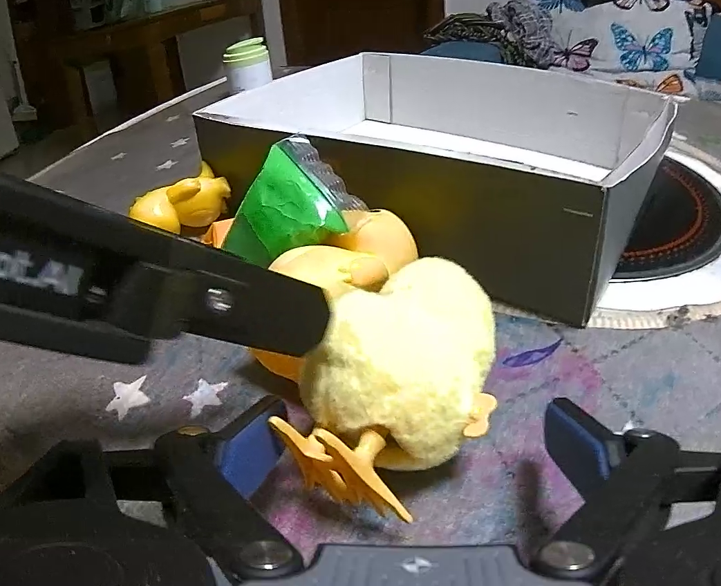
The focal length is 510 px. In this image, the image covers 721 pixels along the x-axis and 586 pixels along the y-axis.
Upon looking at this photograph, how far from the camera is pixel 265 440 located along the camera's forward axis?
12.3 centimetres

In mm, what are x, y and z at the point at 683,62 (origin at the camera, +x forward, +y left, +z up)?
(1265, -998, 730)

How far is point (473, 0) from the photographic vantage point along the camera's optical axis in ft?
6.00

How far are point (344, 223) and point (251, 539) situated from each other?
0.556 ft

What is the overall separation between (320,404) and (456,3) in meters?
2.15

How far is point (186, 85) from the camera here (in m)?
2.82

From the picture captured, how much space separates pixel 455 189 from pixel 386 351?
97mm

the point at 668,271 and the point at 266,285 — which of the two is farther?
the point at 668,271

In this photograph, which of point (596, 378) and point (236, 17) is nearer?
point (596, 378)

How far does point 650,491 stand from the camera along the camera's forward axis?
68 millimetres

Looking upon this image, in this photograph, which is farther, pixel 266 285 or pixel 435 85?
pixel 435 85

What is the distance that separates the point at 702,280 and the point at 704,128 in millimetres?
296

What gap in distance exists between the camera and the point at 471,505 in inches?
6.08

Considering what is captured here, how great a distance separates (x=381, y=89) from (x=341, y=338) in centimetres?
34.4

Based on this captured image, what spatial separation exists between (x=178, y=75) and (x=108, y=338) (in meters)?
3.19

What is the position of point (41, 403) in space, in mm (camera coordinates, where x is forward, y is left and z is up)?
(217, 161, -55)

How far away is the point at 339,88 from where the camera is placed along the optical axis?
0.44 meters

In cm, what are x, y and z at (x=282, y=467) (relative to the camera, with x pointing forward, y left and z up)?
(17.9, 2.9, -6.3)

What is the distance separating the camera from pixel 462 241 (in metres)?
0.23

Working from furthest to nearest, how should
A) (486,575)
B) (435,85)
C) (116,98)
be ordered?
(116,98) > (435,85) > (486,575)

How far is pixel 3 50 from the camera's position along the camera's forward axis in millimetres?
3170

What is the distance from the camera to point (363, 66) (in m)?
0.43

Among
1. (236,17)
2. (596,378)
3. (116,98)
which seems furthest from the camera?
(116,98)
